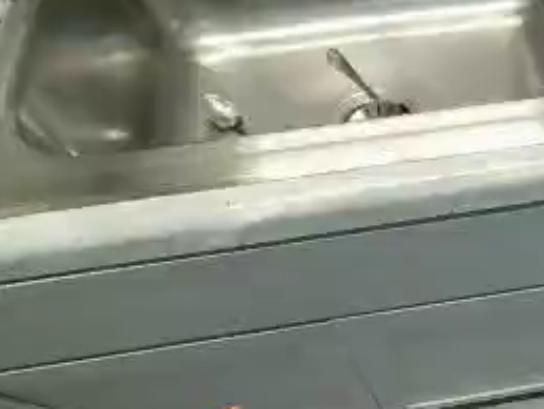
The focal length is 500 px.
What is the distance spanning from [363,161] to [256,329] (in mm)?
250

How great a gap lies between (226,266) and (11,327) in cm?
19.9

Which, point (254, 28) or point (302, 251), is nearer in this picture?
point (302, 251)

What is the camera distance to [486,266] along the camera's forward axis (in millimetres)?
426

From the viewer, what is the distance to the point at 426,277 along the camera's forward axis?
441 millimetres

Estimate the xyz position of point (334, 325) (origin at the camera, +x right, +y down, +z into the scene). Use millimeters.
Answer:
(60, 126, 529)

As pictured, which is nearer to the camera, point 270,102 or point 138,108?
point 138,108

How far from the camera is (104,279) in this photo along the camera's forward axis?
42.5 cm

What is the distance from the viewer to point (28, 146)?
0.46m

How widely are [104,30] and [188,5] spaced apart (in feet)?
0.47

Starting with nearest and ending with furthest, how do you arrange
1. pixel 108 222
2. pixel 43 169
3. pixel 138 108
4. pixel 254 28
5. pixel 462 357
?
pixel 108 222, pixel 43 169, pixel 138 108, pixel 462 357, pixel 254 28

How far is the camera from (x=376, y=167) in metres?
0.36

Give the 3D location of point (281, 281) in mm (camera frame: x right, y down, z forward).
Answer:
(7, 64, 439)

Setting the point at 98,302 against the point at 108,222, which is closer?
the point at 108,222

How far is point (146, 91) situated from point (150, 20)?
11.0 cm

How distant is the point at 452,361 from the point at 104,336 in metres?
0.45

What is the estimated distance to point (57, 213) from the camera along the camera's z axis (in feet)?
1.35

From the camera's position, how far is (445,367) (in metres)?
0.72

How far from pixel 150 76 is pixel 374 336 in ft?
1.18

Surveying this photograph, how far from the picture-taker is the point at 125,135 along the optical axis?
1.865ft

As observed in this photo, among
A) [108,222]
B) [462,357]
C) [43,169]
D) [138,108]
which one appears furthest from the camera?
[462,357]

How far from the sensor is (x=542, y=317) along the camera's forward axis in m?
0.55

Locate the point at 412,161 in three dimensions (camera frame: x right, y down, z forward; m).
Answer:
(0.095, -0.032, 0.352)
